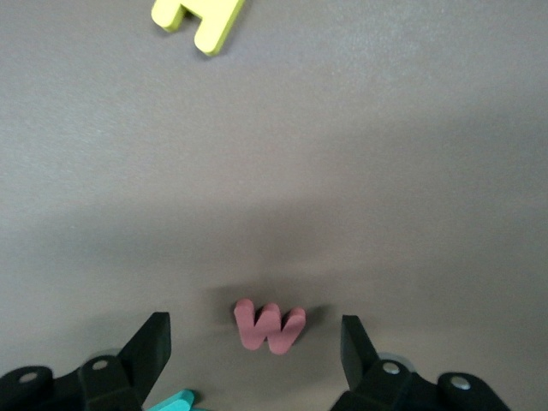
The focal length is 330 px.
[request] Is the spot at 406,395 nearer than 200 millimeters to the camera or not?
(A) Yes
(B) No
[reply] (A)
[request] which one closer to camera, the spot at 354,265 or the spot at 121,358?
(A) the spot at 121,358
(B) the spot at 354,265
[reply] (A)
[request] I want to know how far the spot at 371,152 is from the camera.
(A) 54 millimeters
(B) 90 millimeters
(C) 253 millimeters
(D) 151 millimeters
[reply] (D)
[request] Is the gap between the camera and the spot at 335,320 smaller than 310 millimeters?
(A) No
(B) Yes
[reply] (B)
